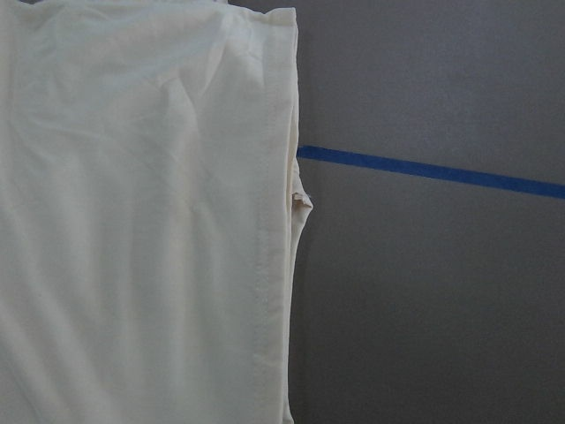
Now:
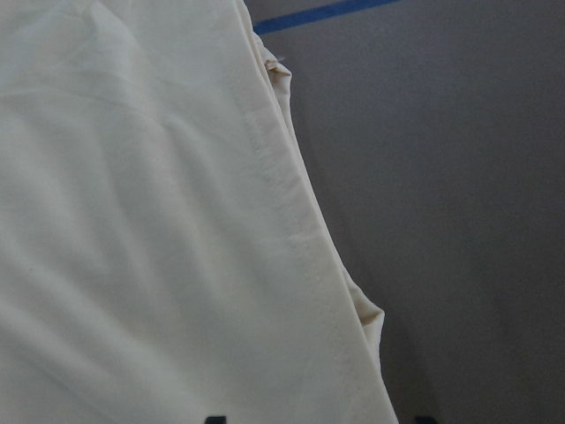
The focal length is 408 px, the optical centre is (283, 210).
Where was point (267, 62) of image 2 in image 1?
[295, 193]
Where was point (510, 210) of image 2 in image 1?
[438, 405]
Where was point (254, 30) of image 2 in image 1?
[296, 157]
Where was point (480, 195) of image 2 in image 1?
[420, 381]
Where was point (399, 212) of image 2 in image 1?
[350, 368]
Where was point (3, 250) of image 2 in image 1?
[23, 267]
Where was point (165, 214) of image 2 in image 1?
[163, 291]
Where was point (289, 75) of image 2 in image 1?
[310, 207]
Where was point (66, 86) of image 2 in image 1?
[126, 143]
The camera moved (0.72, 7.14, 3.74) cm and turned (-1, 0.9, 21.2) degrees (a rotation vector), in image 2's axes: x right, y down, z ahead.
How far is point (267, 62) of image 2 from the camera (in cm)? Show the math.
Match in image 1: (295, 193)
Lens distortion: small
With the camera's turn undone = (295, 193) rotated by (1, -0.9, -21.2) degrees = (280, 184)
Parallax in y = 184 - 62 = 122 px
Pixels from centre = 184 - 210 = -26 px
Depth = (focal length * move down - pixels from centre * move ahead) / parallax = (408 * 7.14 - (-26) * 3.74) / 122 = (2913.12 - (-97.24)) / 122 = 3010.36 / 122 = 24.7 cm
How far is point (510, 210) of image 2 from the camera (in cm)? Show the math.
Match in image 1: (438, 405)
Lens distortion: small
With the camera's turn undone = (438, 405) rotated by (1, -0.9, -21.2) degrees = (488, 328)
Parallax in y = 328 - 210 = 118 px
Pixels from centre = 328 - 210 = 118 px
Depth = (focal length * move down - pixels from centre * move ahead) / parallax = (408 * 7.14 - 118 * 3.74) / 118 = (2913.12 - 441.32) / 118 = 2471.8 / 118 = 20.9 cm
